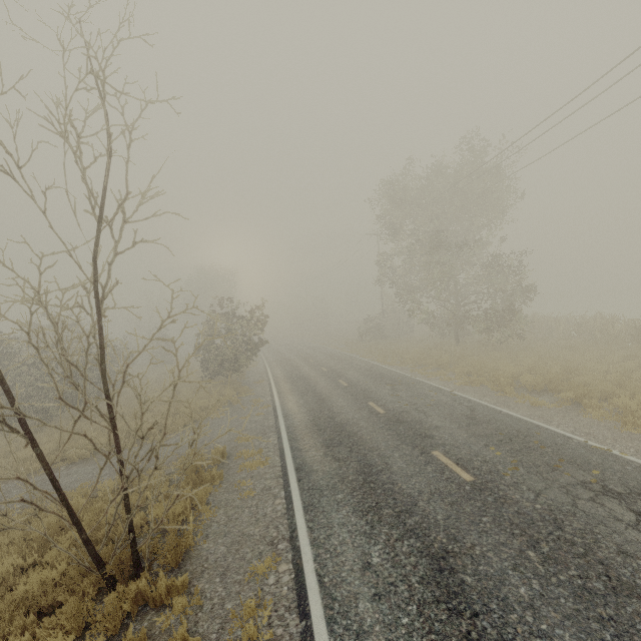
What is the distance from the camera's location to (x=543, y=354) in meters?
18.6

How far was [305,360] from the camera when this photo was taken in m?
27.6

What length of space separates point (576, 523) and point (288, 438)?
25.1ft

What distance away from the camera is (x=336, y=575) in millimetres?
4918

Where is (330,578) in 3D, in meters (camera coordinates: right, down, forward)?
(0.14, 3.93, 4.88)

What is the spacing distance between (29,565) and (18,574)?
0.65m

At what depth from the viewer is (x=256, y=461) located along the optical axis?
30.7ft

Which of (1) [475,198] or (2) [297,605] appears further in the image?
(1) [475,198]

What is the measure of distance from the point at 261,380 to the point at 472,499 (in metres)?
17.9

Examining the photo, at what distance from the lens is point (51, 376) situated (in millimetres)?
4801

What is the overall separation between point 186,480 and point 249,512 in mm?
2402

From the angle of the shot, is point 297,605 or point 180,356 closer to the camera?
point 297,605

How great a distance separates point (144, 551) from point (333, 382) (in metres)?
12.4

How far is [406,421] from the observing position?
1055 centimetres

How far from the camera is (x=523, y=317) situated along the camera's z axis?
2144cm

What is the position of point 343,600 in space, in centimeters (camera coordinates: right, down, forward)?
(31, 391, 448)

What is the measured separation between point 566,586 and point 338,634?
9.85 ft

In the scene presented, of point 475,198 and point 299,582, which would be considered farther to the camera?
point 475,198

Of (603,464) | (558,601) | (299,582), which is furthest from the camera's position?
(603,464)

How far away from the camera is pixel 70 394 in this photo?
17.4 m

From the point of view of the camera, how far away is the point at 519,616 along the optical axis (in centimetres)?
386

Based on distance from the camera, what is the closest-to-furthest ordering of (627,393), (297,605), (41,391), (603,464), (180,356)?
(297,605) → (603,464) → (627,393) → (41,391) → (180,356)

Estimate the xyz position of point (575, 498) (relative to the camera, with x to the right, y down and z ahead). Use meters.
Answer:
(4.61, 3.22, 5.80)
